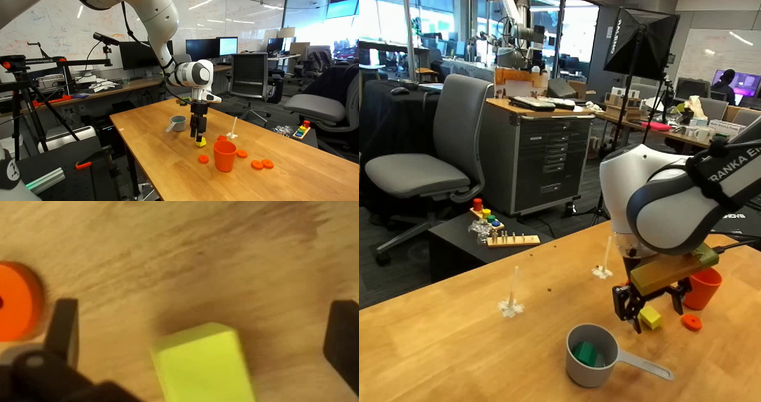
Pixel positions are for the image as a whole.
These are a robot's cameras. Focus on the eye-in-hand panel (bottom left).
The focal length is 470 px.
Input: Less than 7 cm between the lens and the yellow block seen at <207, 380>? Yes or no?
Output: No
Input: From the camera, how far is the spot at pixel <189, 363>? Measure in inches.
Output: 6.5 in
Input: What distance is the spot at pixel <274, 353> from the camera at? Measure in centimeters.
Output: 19.0 cm
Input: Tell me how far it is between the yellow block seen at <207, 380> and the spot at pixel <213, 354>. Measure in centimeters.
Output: 1.0 cm
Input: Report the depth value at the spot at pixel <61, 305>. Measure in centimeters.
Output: 14.4 cm
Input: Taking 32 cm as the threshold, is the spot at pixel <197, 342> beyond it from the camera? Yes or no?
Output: No
